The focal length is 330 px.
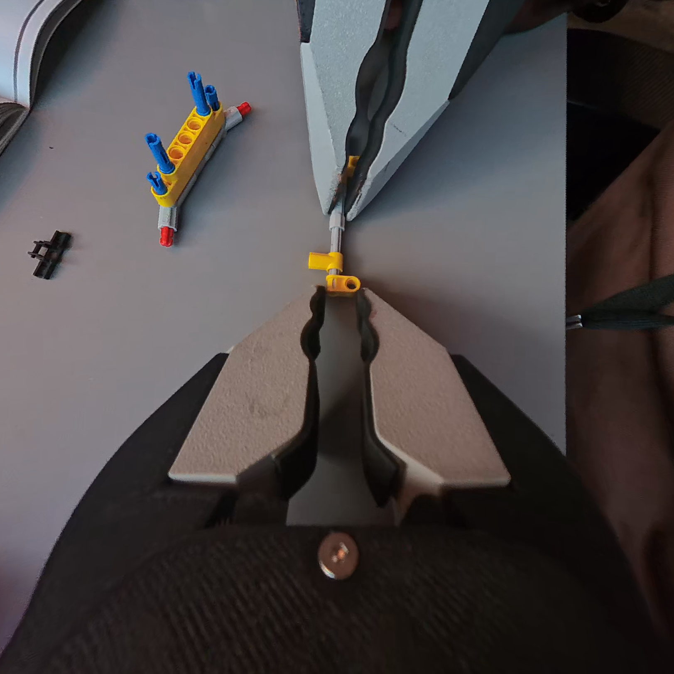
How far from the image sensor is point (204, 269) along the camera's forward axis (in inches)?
5.86

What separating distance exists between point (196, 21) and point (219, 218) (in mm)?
118

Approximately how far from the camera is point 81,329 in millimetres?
136

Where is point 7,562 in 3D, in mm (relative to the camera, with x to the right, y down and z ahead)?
(-111, 76, 119)

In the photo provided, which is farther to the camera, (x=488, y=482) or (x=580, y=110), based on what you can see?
(x=580, y=110)

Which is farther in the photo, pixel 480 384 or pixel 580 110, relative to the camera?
pixel 580 110

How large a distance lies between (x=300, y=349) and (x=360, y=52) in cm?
11.1

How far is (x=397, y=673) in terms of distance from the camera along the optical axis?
42 mm

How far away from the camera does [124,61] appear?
16.2 centimetres

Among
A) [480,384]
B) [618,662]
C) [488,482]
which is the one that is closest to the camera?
[618,662]

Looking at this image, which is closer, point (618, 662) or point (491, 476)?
point (618, 662)

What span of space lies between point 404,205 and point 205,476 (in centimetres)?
15.5

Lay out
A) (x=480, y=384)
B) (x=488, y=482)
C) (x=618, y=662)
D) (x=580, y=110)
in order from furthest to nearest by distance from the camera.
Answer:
(x=580, y=110)
(x=480, y=384)
(x=488, y=482)
(x=618, y=662)

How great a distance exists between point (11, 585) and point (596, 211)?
1.184 feet

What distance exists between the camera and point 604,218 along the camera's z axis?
22.2 cm

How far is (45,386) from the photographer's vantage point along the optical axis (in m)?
0.130

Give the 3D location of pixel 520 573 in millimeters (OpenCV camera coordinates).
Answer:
(26, 34, 49)

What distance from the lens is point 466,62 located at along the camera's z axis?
0.125 m

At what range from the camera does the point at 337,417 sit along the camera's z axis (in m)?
0.145

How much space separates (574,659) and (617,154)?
0.416 metres

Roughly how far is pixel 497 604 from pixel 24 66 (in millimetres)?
241

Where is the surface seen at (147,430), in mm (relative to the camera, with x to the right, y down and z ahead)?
(-41, 20, 75)

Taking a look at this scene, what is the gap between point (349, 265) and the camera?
0.160 metres
